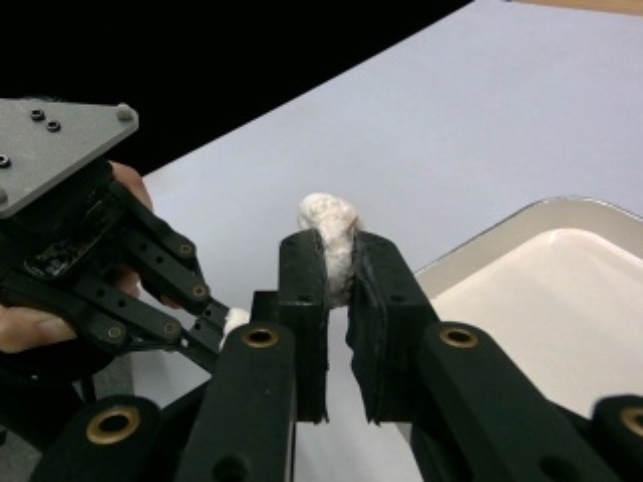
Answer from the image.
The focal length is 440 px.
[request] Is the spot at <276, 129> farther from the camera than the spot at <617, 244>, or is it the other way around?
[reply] That's the spot at <276, 129>.
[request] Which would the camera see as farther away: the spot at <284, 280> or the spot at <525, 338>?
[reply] The spot at <525, 338>, by depth.
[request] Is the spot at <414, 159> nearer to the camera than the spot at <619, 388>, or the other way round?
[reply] The spot at <619, 388> is closest.
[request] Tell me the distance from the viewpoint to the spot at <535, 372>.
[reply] The depth is 200 millimetres.
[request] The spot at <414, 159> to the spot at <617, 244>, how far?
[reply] I'd say 155 millimetres.
